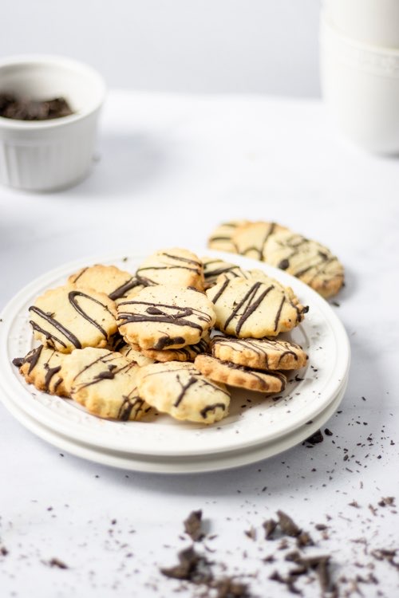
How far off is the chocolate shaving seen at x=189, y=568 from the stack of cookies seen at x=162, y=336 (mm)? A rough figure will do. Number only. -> 135
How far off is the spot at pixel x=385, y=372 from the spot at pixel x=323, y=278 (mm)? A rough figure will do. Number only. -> 88
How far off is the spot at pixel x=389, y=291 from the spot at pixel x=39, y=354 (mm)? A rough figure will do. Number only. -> 265
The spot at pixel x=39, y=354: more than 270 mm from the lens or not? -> Yes.
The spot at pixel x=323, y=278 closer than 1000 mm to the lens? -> Yes.
